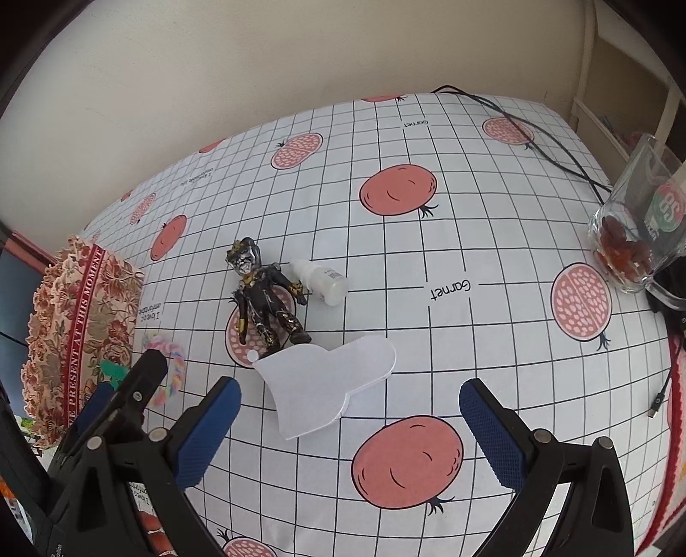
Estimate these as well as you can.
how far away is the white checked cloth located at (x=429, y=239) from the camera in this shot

19 cm.

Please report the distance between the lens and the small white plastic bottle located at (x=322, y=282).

17 cm.

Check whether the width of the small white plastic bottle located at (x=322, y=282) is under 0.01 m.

Nope.

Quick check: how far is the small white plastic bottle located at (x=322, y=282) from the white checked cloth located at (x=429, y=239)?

9 cm.

